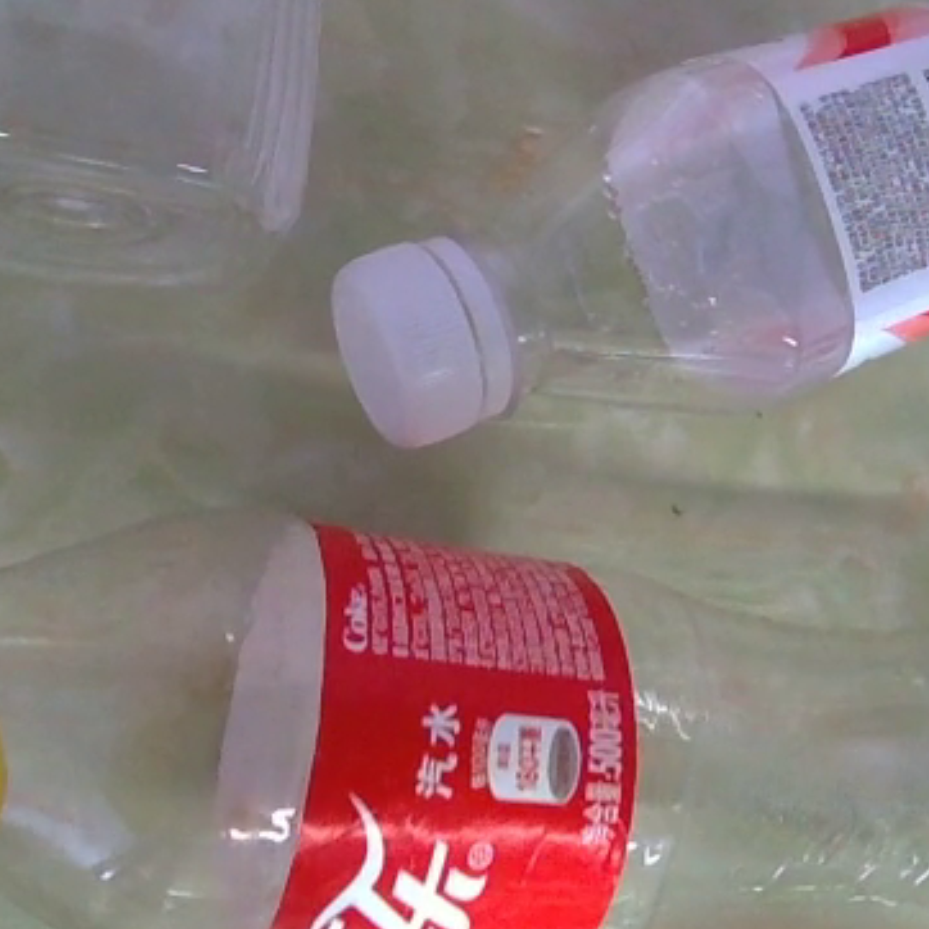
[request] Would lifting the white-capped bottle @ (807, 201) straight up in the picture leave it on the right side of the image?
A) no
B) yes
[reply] B)
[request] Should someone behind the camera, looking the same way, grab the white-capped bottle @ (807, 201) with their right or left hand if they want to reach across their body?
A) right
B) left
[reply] B)
